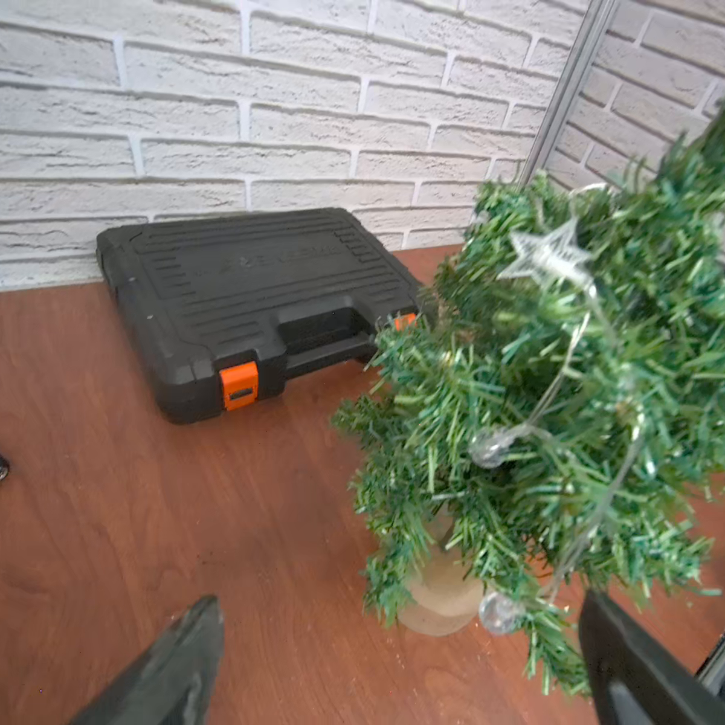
Which one is more in the foreground, the tree at <686, 373> or the black case at <275, 290>?

tree

